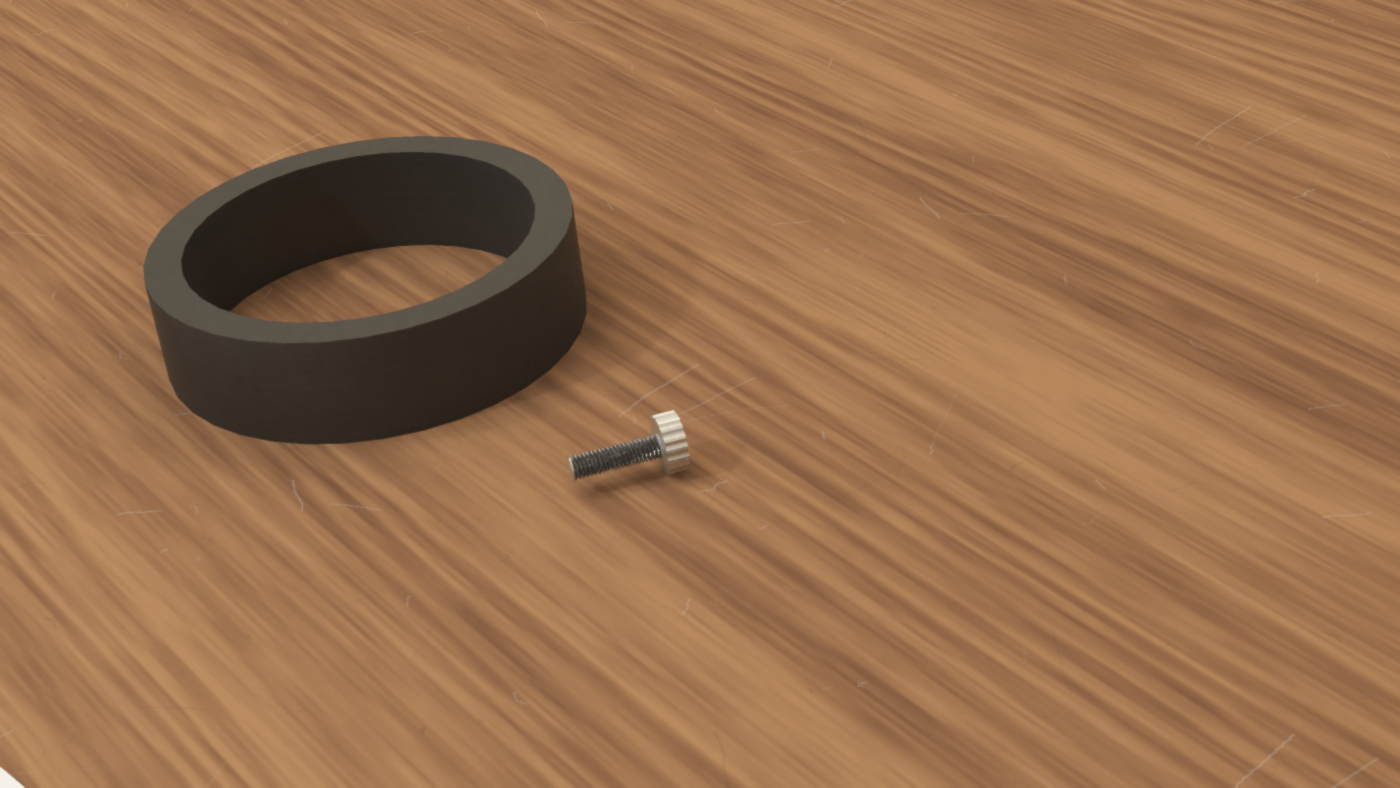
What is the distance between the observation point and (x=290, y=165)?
56.2cm

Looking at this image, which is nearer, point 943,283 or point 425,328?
point 425,328

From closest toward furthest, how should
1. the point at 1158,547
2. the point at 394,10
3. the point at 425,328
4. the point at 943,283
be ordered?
the point at 1158,547 → the point at 425,328 → the point at 943,283 → the point at 394,10

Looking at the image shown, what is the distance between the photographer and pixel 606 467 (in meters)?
0.476

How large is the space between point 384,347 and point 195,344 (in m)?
0.041

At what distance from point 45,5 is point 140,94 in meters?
0.083

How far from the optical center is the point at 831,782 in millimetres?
400

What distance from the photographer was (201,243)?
0.542 m

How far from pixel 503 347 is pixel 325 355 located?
3.7cm

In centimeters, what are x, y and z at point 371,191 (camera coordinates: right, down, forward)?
(-7.5, -4.6, 56.7)

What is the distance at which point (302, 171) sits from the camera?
0.560 meters

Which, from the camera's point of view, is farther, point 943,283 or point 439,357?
point 943,283

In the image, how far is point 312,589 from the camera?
46.1 centimetres

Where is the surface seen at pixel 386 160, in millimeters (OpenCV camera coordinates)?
(-71, -53, 563)

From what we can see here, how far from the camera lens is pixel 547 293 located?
1.685 feet

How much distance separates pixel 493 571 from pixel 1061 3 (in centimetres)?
27.1

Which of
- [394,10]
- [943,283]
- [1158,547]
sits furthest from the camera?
[394,10]

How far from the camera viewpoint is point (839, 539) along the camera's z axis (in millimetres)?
457

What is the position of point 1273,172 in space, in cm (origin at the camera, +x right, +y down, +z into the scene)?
(12.9, -5.0, 56.0)

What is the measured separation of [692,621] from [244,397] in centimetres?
11.8

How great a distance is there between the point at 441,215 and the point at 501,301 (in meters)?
0.073

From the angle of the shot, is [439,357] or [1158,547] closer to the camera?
[1158,547]

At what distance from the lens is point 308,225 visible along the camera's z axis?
0.567 m
